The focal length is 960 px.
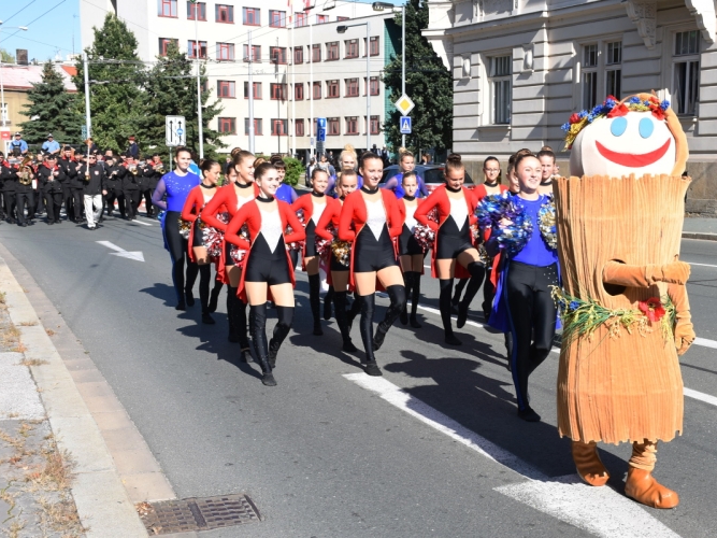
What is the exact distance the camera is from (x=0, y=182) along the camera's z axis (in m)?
26.3

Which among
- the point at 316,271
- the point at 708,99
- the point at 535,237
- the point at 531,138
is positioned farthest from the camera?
the point at 531,138

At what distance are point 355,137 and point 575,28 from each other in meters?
52.6

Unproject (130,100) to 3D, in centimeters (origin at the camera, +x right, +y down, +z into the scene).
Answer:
(-1761, -1300, 7407)

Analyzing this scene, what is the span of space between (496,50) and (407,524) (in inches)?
1099

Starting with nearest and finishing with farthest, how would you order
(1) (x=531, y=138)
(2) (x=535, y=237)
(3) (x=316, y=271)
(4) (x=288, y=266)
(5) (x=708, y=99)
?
(2) (x=535, y=237) < (4) (x=288, y=266) < (3) (x=316, y=271) < (5) (x=708, y=99) < (1) (x=531, y=138)

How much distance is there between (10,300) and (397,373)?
5658 mm

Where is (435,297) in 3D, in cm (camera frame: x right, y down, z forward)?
(100, 37, 1238)

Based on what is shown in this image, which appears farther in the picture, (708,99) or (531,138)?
(531,138)

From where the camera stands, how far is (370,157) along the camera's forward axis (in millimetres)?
8422

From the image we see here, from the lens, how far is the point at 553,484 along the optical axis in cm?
529

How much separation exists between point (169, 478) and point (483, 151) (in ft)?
90.8

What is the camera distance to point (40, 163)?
27333 mm

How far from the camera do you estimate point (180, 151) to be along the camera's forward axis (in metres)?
11.8

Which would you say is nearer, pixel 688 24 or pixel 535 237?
pixel 535 237

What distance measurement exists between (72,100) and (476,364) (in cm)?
6687

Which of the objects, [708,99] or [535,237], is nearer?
[535,237]

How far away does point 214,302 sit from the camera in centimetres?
1111

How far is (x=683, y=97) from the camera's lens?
25136 millimetres

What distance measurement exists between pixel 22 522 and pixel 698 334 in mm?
6861

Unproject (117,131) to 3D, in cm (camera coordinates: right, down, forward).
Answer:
(-1722, -980, 6857)

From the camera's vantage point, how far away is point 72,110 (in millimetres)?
69637

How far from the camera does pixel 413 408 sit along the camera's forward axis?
700cm
